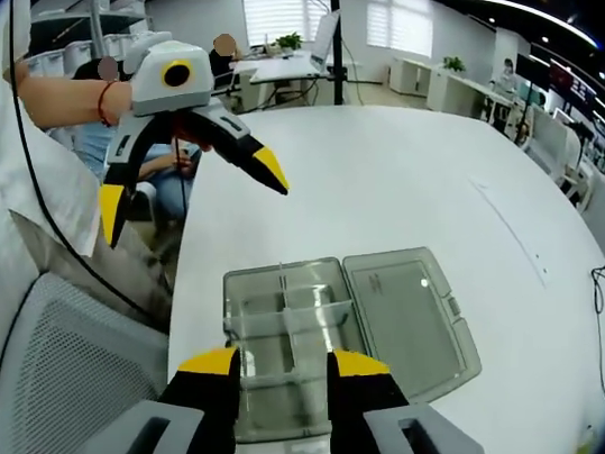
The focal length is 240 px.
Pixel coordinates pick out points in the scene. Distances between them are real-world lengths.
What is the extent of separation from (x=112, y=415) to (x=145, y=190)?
2.657 ft

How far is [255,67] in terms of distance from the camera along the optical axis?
1704 mm

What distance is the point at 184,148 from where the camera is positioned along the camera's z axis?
37.95 inches

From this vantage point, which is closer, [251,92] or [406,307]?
[406,307]

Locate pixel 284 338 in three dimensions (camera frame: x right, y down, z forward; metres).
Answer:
(-0.017, 0.112, 0.220)

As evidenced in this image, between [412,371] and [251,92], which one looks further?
[251,92]

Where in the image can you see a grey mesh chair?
[71,388]

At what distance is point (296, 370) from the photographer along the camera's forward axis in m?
0.20

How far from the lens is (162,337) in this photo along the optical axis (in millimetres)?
212

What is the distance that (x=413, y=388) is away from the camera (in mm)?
156

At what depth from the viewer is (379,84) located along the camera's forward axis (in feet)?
13.76

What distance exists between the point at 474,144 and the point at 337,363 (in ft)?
2.62

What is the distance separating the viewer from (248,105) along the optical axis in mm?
2330

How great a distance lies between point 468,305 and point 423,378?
5.08 inches

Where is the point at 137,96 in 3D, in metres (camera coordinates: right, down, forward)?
(-0.133, -0.113, 0.140)

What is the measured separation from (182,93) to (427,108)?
13.719ft

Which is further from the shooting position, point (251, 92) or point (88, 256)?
point (251, 92)

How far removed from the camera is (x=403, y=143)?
527mm
